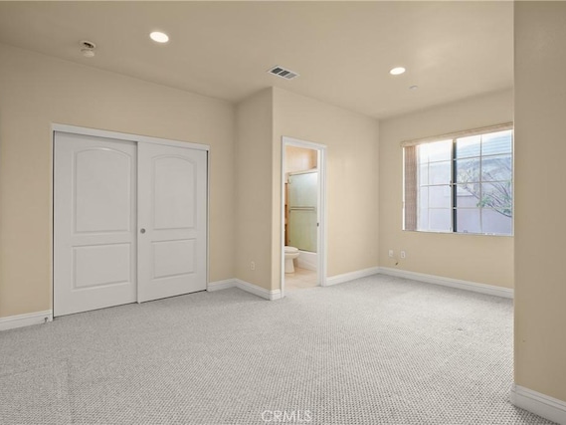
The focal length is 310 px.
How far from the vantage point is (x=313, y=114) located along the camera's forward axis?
441cm

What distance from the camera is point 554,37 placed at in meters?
1.70

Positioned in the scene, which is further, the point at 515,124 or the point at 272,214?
the point at 272,214

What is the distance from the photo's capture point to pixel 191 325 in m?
3.00

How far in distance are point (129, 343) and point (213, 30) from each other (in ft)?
9.15

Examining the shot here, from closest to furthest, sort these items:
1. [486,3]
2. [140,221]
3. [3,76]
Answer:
[486,3], [3,76], [140,221]

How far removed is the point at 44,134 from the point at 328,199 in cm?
354

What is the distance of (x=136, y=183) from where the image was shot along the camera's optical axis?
371 centimetres

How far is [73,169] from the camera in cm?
328

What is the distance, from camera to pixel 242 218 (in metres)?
4.45

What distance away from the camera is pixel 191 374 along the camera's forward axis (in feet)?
6.94

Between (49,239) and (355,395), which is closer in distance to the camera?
(355,395)

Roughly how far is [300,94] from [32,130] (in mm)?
3082

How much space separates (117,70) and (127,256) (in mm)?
2134

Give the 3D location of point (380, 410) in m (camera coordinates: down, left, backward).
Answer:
(1.13, -0.55, -1.77)

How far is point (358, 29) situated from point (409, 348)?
273 centimetres

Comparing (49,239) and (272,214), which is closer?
(49,239)

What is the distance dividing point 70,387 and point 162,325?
3.48 feet

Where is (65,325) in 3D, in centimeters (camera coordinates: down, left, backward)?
(110, 213, -295)

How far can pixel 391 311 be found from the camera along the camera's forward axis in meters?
3.50

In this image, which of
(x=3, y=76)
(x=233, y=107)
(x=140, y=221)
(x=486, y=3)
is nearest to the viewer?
(x=486, y=3)

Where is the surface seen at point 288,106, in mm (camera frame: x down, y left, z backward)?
(-1414, -75, -4088)

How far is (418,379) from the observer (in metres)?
2.09
